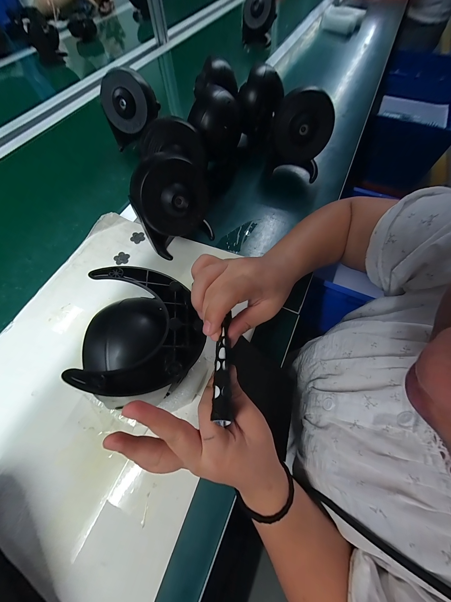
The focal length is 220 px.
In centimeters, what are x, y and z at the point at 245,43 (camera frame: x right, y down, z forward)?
(8.1, -102.6, 85.9)

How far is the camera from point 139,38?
109.7 centimetres

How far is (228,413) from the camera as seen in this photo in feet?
0.514

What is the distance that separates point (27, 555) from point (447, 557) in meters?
0.355

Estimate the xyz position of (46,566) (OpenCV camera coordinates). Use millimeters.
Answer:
(-174, 258, 209)

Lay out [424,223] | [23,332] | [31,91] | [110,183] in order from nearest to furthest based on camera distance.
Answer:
[424,223] → [23,332] → [110,183] → [31,91]

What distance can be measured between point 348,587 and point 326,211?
403 mm

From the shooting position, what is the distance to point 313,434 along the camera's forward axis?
0.783 ft

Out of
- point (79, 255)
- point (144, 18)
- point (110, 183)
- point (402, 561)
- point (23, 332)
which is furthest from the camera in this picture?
point (144, 18)

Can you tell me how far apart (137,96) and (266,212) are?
368 mm

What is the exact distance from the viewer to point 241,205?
0.441 meters

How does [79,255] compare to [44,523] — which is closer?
[44,523]

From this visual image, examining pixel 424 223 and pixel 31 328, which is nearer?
pixel 424 223

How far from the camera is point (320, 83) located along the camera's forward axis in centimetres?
91.1

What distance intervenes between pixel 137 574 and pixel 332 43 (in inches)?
62.10

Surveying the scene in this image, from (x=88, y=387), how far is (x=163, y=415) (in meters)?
0.055

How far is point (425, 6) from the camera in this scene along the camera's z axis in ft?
3.667

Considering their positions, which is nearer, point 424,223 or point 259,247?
point 424,223

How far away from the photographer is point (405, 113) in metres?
1.077

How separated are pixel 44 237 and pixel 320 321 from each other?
72.2 cm

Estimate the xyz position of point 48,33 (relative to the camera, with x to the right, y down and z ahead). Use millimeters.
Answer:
(-649, -983, 791)

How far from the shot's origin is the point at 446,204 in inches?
8.18

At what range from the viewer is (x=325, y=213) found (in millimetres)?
307
